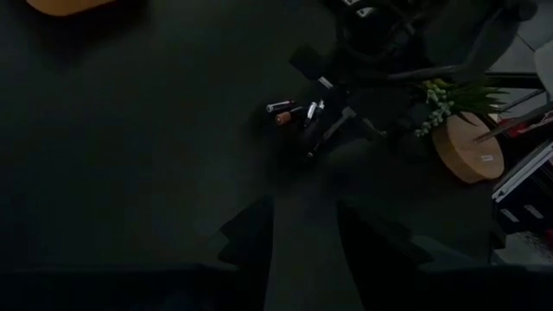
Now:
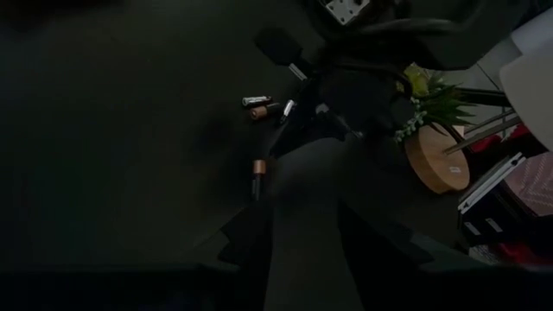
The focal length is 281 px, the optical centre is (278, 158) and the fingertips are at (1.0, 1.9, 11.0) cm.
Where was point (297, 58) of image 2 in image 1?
[326, 71]
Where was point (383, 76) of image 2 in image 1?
[402, 86]
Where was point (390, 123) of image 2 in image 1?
[408, 123]
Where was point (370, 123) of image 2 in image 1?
[391, 124]
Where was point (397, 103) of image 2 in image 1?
[414, 107]
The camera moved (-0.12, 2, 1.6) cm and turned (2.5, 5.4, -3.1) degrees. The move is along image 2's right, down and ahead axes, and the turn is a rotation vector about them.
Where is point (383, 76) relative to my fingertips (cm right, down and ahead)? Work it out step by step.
Match in image 1: (402, 86)
Lens distortion: small
Without the rotation = (402, 86) rotated by (-2.5, -5.4, 3.1) degrees = (374, 107)
Shift in y = 107 − 76 = 31 px
Pixels from centre = 107 − 158 = -51 px
Depth = (focal length × move down − pixels from centre × move ahead) ÷ shift = (281 × 2 − (-51) × 1.6) ÷ 31 = (562 − (-81.6)) ÷ 31 = 643.6 ÷ 31 = 20.8 cm
Right of the camera = (x − centre x) × depth ÷ focal length = (383 − 278) × 20.8 ÷ 281 = 7.8 cm
Down from the camera = (y − centre y) × depth ÷ focal length = (76 − 158) × 20.8 ÷ 281 = -6.1 cm
From the fingertips = (right, down, depth) − fingertips = (7.8, -6.1, 20.8) − (1.0, 1.9, 11.0) = (6.8, -8.0, 9.8) cm
If I closed now, would that point be between the fingertips? no
